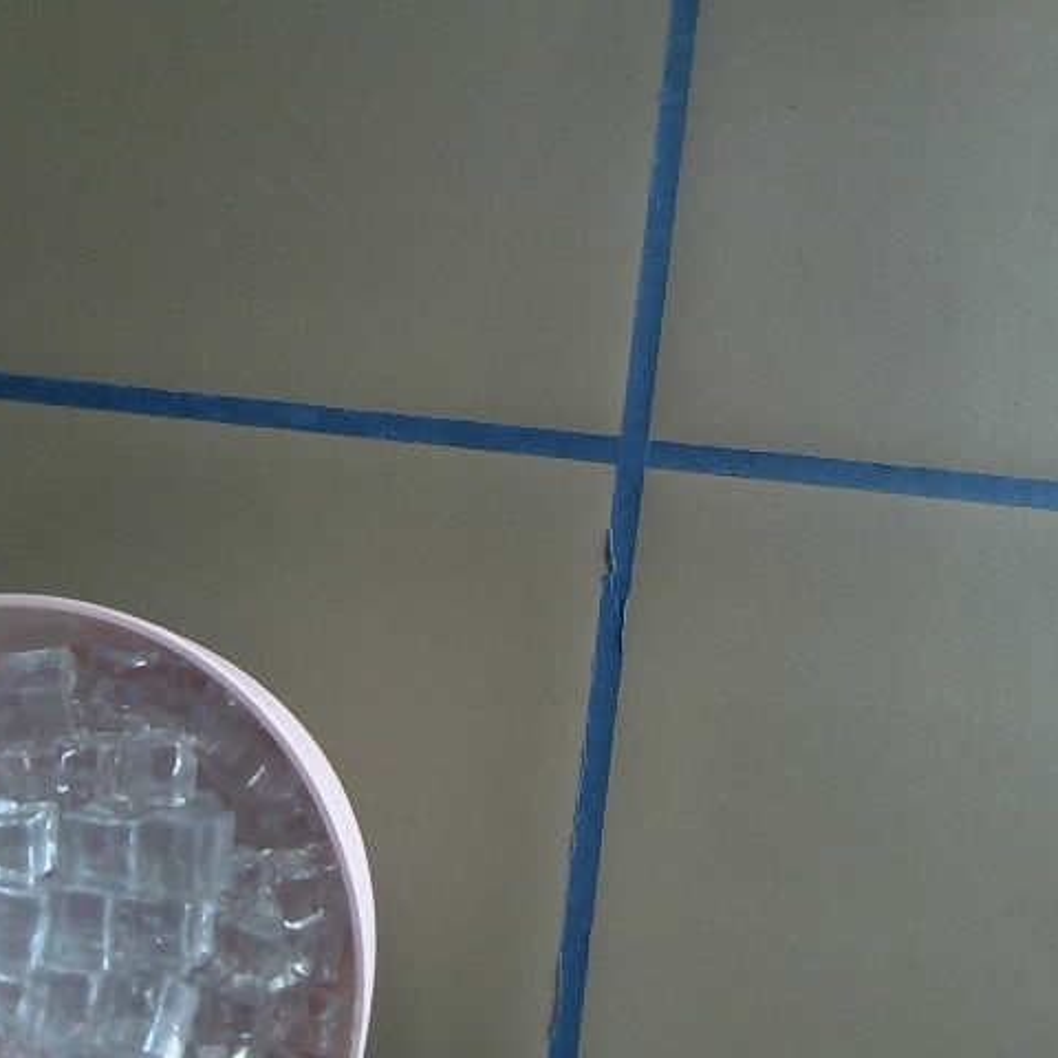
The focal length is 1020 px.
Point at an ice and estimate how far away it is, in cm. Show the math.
Pixel: (3, 838)
Edge pixels: (4, 801), (4, 884)
Apparent span = 884 - 801 = 83 px
True span ≈ 2.5 cm
Depth = focal length · true span / apparent span = 1020 · 2.5 / 83 = 30.7 cm
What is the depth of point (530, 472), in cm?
37.1
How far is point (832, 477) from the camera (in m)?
0.365
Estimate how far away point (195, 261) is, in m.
0.384
